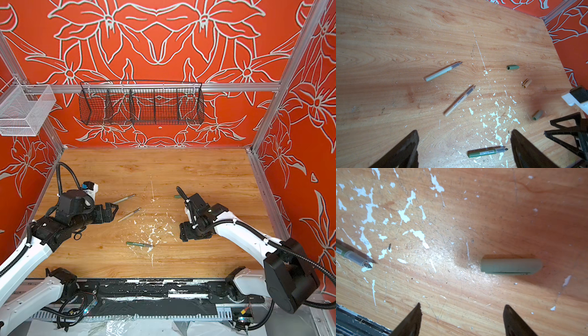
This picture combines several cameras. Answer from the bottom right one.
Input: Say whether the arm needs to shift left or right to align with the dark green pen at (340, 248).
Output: left
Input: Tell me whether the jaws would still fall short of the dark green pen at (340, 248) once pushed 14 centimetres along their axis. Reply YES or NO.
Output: NO
